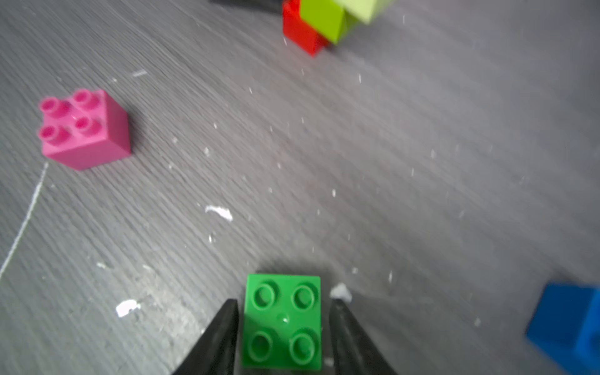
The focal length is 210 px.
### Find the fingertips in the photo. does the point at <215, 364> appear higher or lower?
The point at <215, 364> is lower in the photo.

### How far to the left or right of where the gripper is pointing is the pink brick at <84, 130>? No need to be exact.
Probably 11 cm left.

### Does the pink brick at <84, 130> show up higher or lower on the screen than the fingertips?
In the image, the pink brick at <84, 130> appears higher than the fingertips.

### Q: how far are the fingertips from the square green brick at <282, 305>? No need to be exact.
About 1 cm.

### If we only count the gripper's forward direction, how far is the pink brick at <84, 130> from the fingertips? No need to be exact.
4 cm forward.

